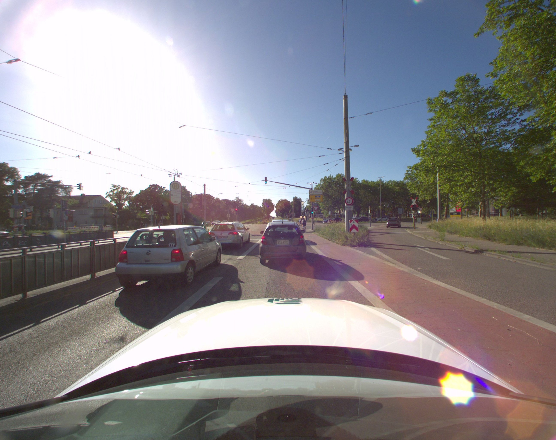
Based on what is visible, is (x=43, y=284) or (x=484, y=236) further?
(x=484, y=236)

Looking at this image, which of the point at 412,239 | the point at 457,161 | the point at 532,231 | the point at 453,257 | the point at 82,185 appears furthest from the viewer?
the point at 82,185

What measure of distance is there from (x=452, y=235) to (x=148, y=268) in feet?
64.6

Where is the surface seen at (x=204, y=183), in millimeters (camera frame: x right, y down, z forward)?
(-5346, -2364, 14308)

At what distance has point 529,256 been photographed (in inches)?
286

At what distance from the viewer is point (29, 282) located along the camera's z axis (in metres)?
4.13

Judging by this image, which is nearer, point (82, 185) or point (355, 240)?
point (355, 240)

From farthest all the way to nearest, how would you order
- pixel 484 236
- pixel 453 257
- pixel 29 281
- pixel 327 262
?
pixel 484 236 → pixel 453 257 → pixel 327 262 → pixel 29 281

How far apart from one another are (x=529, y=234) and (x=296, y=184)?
1788cm

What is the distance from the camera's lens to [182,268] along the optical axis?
4730 millimetres

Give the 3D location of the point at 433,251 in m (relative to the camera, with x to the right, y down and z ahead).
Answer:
(7.20, 1.51, 9.90)

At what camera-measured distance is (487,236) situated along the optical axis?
39.5 ft

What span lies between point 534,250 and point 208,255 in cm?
1283

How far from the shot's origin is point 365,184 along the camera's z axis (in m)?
78.3

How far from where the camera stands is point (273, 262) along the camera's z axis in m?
6.95

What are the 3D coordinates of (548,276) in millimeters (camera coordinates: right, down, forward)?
(7022, 1486, 5477)

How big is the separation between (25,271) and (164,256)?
96.5 inches

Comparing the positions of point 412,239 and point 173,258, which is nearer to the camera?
point 173,258

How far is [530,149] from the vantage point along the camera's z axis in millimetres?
19332

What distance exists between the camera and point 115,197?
61.8m

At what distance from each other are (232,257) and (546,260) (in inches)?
434

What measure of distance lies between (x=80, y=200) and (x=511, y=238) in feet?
355

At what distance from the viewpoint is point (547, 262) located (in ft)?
21.8
